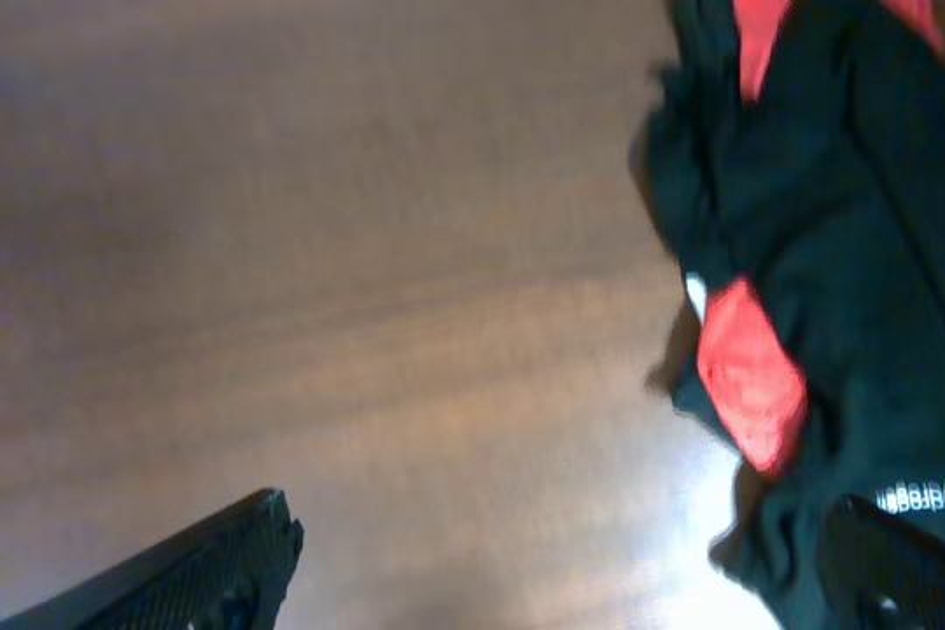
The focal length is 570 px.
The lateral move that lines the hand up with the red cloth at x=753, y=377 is 14.5cm right.
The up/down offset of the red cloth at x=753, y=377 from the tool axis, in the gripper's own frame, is 14.7cm down.
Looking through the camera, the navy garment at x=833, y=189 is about 42.0cm away.
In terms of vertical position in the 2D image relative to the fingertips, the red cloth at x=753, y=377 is further up.
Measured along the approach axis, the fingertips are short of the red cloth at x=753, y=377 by 29.4cm.
